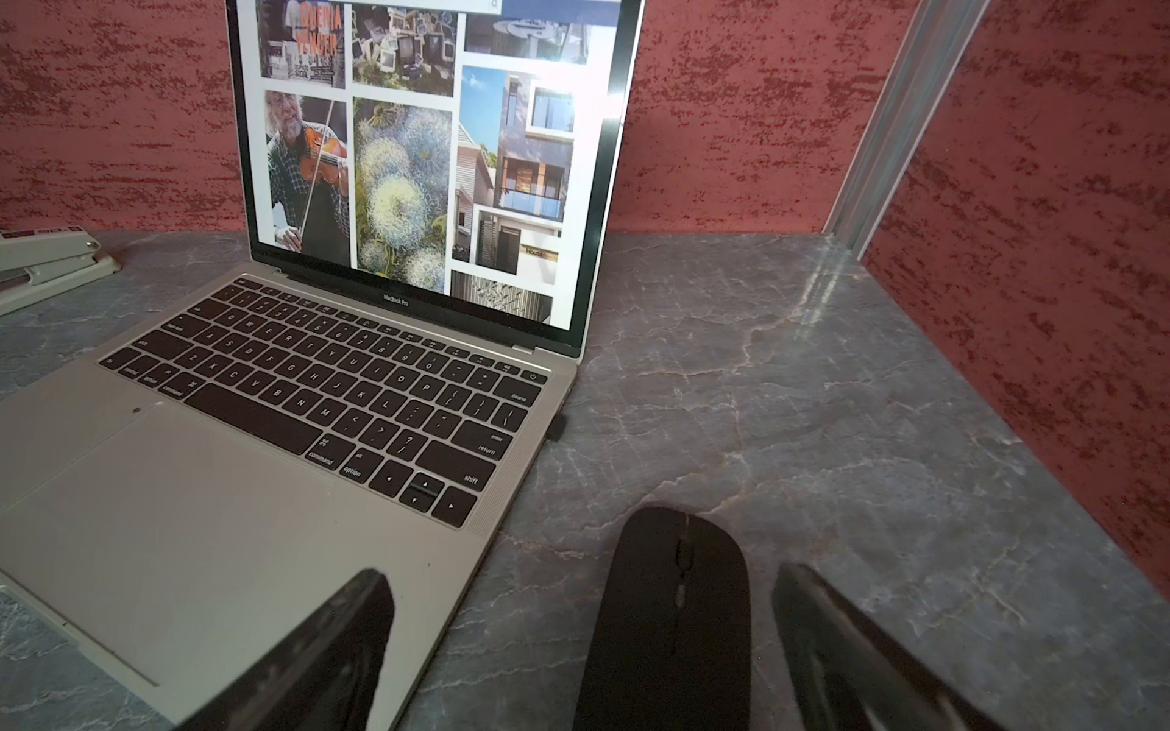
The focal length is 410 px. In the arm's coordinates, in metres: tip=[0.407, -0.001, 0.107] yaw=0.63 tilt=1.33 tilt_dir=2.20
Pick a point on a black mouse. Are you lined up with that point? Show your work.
Black mouse: pixel (668, 666)
Where the gripper would land if lowered straight down: (583, 687)
Offset right in the image ~ 0.031 m
Offset up in the image ~ 0.007 m
Image right, in the arm's axes = (cos(yaw), sin(yaw)) = (cos(0.63), sin(0.63)) = (0.808, 0.589)
Image up, in the arm's axes = (-sin(yaw), cos(yaw)) = (-0.589, 0.808)
Move = offset right * image right + offset up * image up = 0.031 * (0.808, 0.589) + 0.007 * (-0.589, 0.808) = (0.021, 0.024) m
New position = tip + move = (0.407, -0.001) + (0.021, 0.024) = (0.428, 0.023) m
Length of the move = sqrt(0.021**2 + 0.024**2) = 0.032 m
Lined up (within 0.02 m)? 0.032 >= 0.02, so no
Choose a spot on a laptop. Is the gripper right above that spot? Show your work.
Laptop: pixel (302, 432)
Where the gripper would land if lowered straight down: (583, 687)
Offset right in the image ~ -0.157 m
Offset up in the image ~ 0.110 m
Image right, in the arm's axes = (cos(yaw), sin(yaw)) = (cos(0.63), sin(0.63)) = (0.808, 0.589)
Image up, in the arm's axes = (-sin(yaw), cos(yaw)) = (-0.589, 0.808)
Move = offset right * image right + offset up * image up = -0.157 * (0.808, 0.589) + 0.110 * (-0.589, 0.808) = (-0.192, -0.004) m
New position = tip + move = (0.407, -0.001) + (-0.192, -0.004) = (0.215, -0.005) m
Length of the move = sqrt((-0.192)**2 + (-0.004)**2) = 0.192 m
Lined up (within 0.02 m)? 0.192 >= 0.02, so no
